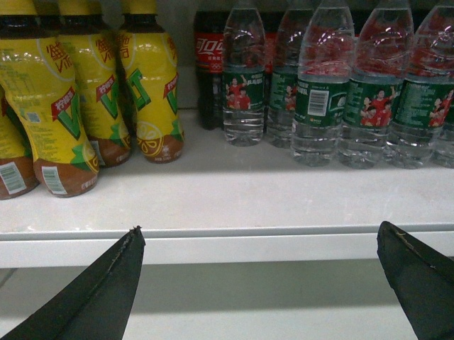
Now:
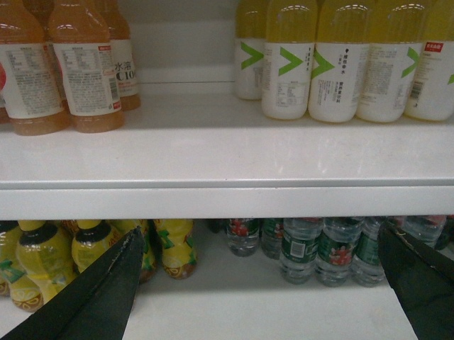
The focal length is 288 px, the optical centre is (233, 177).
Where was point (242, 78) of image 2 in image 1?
out of view
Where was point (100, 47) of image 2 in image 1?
out of view
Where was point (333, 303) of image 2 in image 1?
[366, 181]
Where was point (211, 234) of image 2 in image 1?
[202, 131]
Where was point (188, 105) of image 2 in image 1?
out of view
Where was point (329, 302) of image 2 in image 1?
[361, 181]
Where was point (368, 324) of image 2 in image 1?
[418, 198]
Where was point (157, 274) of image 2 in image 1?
[131, 159]
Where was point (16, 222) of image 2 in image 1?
out of view
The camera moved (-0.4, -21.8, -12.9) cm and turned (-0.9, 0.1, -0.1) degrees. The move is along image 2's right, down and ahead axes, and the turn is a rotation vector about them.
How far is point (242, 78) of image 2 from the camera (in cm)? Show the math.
In image 1: out of view, so can't triangulate
Estimated depth ≈ 48.6 cm
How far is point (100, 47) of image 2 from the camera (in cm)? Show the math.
In image 1: out of view, so can't triangulate
Estimated depth ≈ 33.0 cm
